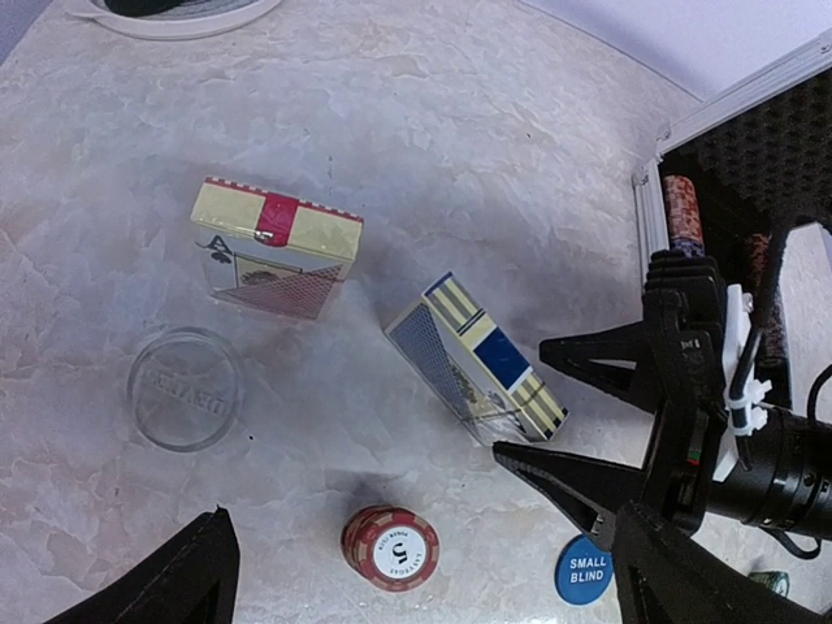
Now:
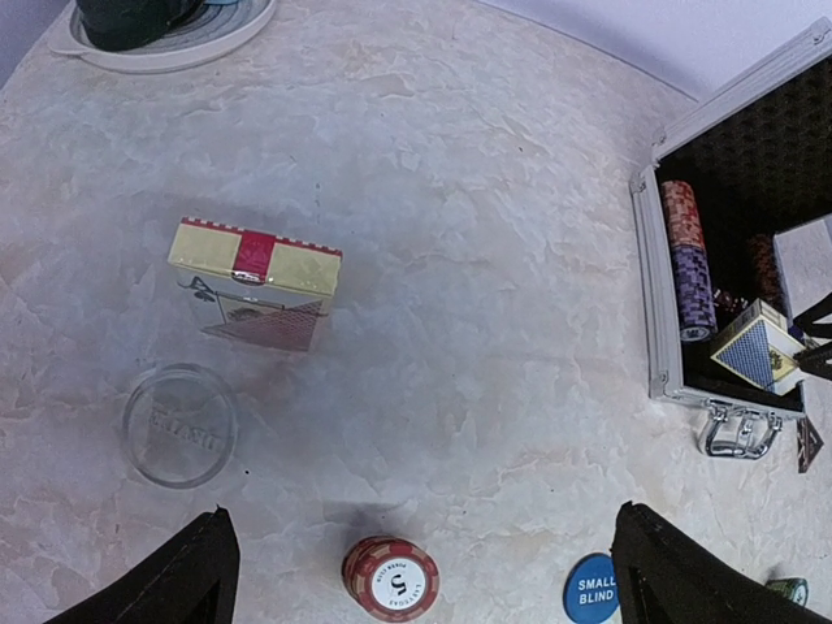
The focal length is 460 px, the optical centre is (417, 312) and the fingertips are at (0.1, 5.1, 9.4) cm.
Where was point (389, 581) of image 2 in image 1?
[390, 549]
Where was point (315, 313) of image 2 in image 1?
[332, 279]
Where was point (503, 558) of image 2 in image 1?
[499, 533]
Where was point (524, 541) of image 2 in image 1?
[519, 517]
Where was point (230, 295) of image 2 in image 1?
[249, 257]
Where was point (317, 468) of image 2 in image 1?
[321, 436]
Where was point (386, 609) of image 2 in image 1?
[387, 577]
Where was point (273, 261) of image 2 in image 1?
[296, 224]
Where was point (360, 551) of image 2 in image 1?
[362, 519]
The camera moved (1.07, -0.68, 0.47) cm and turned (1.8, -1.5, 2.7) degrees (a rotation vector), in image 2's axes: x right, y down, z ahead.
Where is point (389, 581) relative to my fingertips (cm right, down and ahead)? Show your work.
In image 1: (390, 549)
Lens distortion: too large to triangulate
Depth ≈ 18.5 cm
Right of the camera ≈ -1.3 cm
Down from the camera ≈ 12.3 cm
From the fingertips = (right, down, depth) - fingertips = (-1.3, 12.3, 18.5) - (0.1, 5.1, 9.4) = (-1.4, 7.2, 9.1) cm
Is that point where the fingertips would close? no
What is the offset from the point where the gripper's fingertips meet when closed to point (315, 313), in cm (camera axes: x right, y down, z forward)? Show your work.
In image 1: (332, 279)
Lens distortion: small
Without the rotation = (332, 279) rotated by (-1.8, 1.5, -2.7) degrees = (343, 297)
Shift in x = 343 - 315 = 28 px
Pixels from centre = 343 - 417 = -74 px
Depth = (focal length · move right - pixels from centre · move ahead) / shift = (460 · 1.07 - (-74) · 0.47) / 28 = (492.2 - (-34.78)) / 28 = 526.98 / 28 = 18.8 cm
Right of the camera = (x - centre x) · depth / focal length = (315 - 417) · 18.8 / 460 = -4.2 cm
Down from the camera = (y - centre y) · depth / focal length = (313 - 312) · 18.8 / 460 = 0.0 cm
From the fingertips = (right, down, depth) - fingertips = (-4.2, 0.0, 18.8) - (0.1, 5.1, 9.4) = (-4.3, -5.1, 9.4) cm
Is that point where the fingertips would close? no
